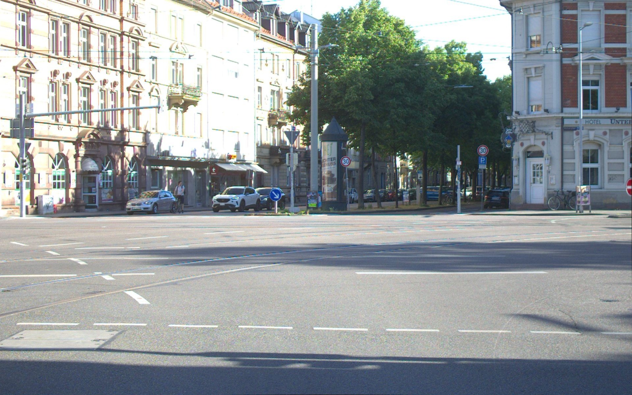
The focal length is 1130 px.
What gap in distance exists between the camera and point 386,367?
8961 mm

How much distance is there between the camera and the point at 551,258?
65.2 feet

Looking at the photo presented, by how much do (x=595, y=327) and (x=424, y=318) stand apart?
1.75 meters

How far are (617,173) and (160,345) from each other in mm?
50811

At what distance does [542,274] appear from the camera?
17124 mm

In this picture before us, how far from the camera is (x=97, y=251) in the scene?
70.5ft

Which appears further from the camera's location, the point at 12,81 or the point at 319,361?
the point at 12,81

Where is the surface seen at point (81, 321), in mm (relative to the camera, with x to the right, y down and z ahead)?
(-2291, 1251, 11103)

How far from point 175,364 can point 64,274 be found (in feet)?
26.3

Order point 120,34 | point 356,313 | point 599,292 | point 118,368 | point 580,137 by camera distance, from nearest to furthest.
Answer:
1. point 118,368
2. point 356,313
3. point 599,292
4. point 580,137
5. point 120,34

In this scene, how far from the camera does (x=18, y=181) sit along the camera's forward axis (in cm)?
6004

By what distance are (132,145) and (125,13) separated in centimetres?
845

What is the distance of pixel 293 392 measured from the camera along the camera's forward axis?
7.89 meters

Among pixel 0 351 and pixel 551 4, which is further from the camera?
pixel 551 4

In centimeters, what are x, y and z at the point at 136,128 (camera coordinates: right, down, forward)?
(-1158, -424, 7355)

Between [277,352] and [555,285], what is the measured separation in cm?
695

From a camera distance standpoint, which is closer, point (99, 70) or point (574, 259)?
point (574, 259)

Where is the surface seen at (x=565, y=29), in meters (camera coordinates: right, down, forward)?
(12.83, -8.33, 57.49)

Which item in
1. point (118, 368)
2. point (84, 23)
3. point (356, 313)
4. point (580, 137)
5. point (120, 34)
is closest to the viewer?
point (118, 368)

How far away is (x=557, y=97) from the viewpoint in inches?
2283

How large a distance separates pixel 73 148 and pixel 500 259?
49.3 metres

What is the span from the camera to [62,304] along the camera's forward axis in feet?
41.0

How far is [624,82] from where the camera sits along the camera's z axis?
5747 centimetres
